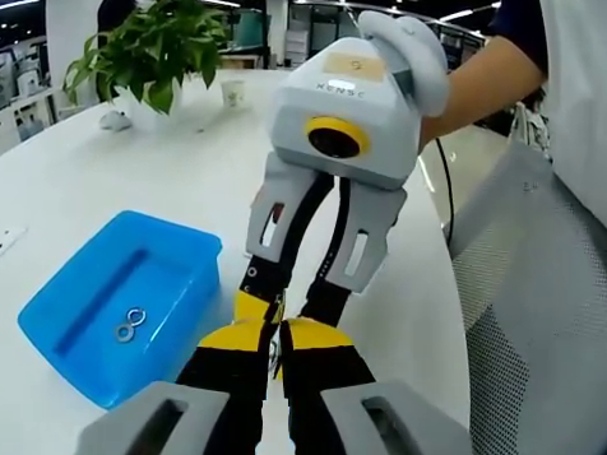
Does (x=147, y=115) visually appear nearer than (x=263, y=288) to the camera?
No

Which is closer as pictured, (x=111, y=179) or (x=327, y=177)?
(x=327, y=177)

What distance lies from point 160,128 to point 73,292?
0.525 meters

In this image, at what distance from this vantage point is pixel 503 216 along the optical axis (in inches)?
10.34

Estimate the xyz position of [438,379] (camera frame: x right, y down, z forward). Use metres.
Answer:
(0.117, 0.131, 0.182)

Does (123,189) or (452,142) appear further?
(452,142)

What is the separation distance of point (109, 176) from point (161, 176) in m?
0.108

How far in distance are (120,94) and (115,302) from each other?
54.5 cm

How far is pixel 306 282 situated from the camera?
0.853ft

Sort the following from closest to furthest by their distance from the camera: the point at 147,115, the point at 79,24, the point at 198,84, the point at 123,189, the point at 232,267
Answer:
the point at 232,267 → the point at 123,189 → the point at 147,115 → the point at 198,84 → the point at 79,24

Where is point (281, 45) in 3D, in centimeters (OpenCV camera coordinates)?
(-41.9, -420.1, 518.9)

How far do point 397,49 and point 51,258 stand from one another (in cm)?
39.3

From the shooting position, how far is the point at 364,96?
91 mm

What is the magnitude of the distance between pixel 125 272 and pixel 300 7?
258.72 inches

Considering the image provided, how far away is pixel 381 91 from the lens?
0.092m

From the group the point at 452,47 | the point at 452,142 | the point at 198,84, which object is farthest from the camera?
the point at 452,47

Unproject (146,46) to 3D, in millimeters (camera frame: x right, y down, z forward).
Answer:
(-281, -327, 345)

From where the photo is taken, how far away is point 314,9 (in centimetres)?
454.4

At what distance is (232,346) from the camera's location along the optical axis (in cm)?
8.8

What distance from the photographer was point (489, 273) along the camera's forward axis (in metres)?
0.260

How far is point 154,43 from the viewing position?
1.148ft

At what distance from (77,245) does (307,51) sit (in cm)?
641.2

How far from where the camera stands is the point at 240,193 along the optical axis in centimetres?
37.1
